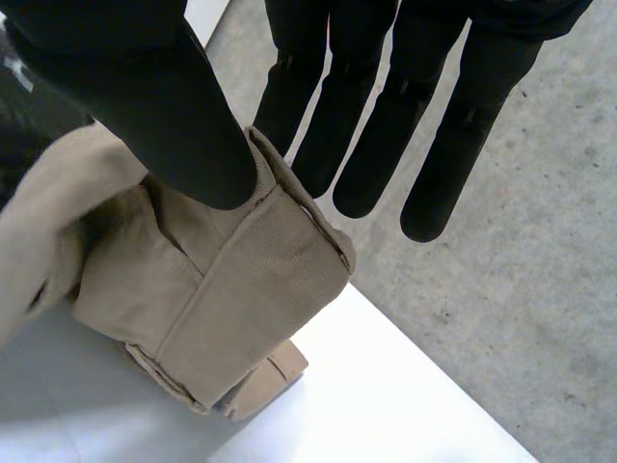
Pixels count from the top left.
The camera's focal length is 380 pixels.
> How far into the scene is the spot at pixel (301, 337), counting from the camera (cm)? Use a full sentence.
Relative to the camera, the spot at pixel (301, 337) sits at a depth of 46.7 centimeters.
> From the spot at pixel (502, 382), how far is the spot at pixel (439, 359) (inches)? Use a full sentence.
Going straight from the spot at pixel (502, 382) to the spot at pixel (439, 359) covers 3.9 inches.
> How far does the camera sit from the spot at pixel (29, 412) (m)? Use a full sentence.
Looking through the camera, the spot at pixel (29, 412) is about 0.226 meters away.
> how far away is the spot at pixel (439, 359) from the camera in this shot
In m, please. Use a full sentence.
The spot at pixel (439, 359) has a depth from the camera of 0.646 meters.
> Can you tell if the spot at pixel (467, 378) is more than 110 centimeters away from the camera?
no
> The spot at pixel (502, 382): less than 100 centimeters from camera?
yes
